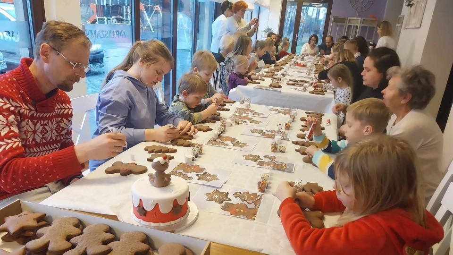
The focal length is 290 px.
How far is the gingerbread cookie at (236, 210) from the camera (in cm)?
105.1
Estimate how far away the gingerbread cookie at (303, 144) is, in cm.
175.4
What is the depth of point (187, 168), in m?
1.35
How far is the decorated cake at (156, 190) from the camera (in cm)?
92.7
